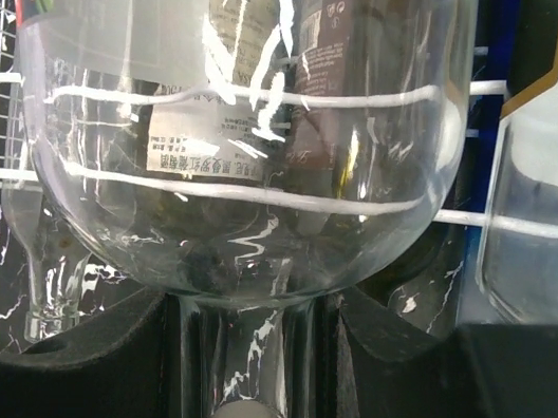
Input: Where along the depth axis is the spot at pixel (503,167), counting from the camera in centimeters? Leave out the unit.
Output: 11.8
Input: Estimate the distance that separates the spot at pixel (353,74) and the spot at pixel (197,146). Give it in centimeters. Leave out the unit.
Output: 3.2
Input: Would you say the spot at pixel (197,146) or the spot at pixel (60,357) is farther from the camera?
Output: spot at pixel (197,146)
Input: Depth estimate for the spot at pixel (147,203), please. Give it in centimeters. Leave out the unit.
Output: 8.9
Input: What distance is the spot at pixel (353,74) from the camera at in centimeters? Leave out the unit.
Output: 8.6
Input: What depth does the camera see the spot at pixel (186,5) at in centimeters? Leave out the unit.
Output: 7.9
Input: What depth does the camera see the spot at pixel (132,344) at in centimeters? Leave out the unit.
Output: 7.5
